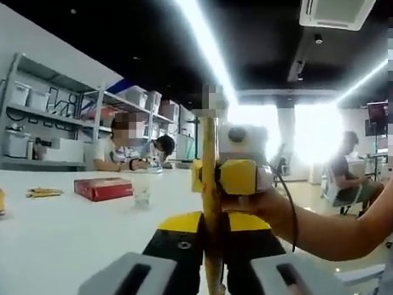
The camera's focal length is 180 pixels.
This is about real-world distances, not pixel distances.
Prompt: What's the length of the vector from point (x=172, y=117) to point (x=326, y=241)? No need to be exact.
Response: 4.9 m.

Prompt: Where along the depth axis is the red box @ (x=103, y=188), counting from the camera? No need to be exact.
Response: 0.6 m.

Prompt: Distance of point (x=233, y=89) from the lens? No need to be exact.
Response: 4.7 m.

